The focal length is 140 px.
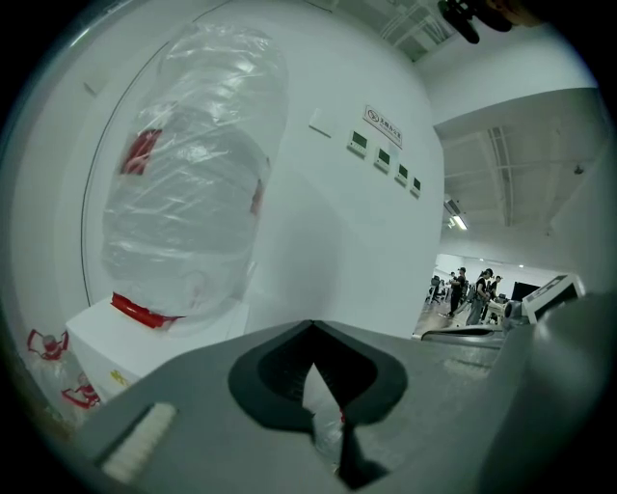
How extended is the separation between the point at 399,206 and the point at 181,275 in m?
0.731

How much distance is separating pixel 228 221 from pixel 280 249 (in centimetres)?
23.6

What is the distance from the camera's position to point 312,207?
42.8 centimetres

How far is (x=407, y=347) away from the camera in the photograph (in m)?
0.055

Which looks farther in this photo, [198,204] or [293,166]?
[293,166]

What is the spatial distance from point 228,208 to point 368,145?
1.924ft

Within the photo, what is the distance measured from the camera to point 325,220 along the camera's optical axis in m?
0.447

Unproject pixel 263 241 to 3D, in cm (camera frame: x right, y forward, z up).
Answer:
(-12.7, 38.5, 1.7)

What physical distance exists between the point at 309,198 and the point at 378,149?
0.395 meters

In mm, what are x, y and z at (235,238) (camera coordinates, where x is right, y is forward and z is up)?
(-107, 195, 13)

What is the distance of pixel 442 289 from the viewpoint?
409.7 centimetres

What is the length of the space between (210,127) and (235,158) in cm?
4.7

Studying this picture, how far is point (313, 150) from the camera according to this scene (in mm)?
410

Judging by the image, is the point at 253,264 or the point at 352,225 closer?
the point at 253,264

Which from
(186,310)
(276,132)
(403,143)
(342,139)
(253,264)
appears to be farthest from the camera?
(403,143)

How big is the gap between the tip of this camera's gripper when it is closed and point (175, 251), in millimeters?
161

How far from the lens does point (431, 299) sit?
12.611 ft

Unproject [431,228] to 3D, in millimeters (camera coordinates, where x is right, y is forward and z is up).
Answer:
(704, 699, 116)

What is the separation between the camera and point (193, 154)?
0.111 meters

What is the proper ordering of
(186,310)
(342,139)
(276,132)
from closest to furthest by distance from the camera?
(186,310), (276,132), (342,139)

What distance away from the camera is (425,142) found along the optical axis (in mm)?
647

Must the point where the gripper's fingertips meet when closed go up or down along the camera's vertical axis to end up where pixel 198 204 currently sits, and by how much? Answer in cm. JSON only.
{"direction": "up", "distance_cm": 10.1}

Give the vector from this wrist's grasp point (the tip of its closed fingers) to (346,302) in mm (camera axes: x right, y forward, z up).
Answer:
(126, 400, -148)

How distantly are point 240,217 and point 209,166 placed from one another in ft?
0.262

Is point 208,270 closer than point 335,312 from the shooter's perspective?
Yes

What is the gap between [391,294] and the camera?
0.608 m

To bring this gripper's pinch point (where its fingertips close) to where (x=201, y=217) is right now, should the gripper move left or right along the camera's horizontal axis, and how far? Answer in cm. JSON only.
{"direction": "left", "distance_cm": 12.9}
